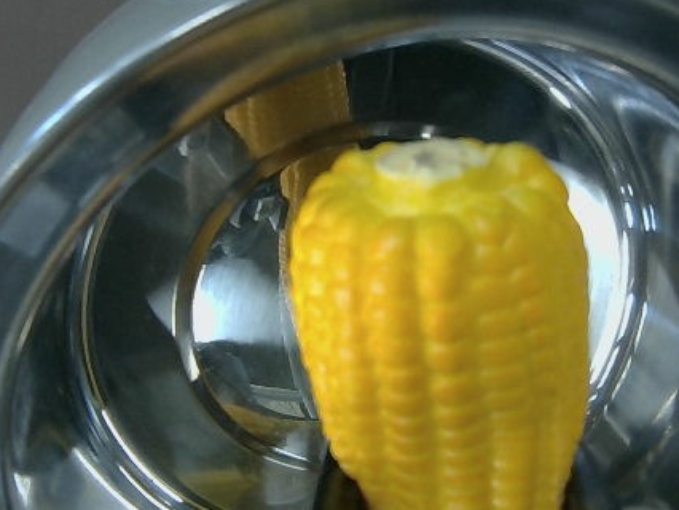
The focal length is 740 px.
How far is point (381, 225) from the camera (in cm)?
12.0
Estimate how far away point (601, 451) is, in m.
0.268
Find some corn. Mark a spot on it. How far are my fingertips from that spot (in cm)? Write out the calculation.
Where the fingertips would meet: pixel (451, 476), depth ≈ 16.0 cm
Corn: pixel (439, 263), depth ≈ 11.7 cm
Forward = object depth − fingertip depth = 11.7 − 16.0 = -4.3 cm
Right of the fingertips ≈ -0.5 cm
Down from the fingertips ≈ -5.0 cm
Straight-line distance = √(forward² + right² + down²) = √((-4.3)² + (-0.5)² + (-5.0)²) = 6.6 cm
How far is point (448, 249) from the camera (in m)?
0.117
